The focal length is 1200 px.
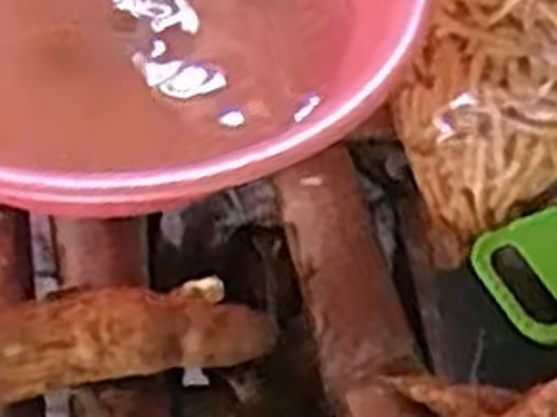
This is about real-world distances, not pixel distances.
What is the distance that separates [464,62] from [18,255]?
307 mm

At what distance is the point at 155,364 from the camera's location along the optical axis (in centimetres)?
66.0

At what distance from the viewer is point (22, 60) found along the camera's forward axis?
81.3cm

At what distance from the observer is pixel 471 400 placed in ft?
2.276

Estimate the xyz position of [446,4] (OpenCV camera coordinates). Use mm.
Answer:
(107, -131, 776)

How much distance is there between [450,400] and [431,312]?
1.222 ft

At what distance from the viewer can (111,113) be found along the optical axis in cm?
85.0

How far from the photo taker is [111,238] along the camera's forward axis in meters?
0.758

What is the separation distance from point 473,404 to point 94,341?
0.699 ft

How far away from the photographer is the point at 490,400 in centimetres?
69.3

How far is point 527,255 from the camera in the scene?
0.756 metres

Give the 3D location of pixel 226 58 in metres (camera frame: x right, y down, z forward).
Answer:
(-0.037, -0.107, 0.853)

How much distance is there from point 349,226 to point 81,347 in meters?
0.222

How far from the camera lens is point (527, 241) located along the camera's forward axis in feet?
2.507

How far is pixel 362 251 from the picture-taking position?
79.0 centimetres

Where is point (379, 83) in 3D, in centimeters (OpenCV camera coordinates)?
(5.6, -7.1, 68.2)
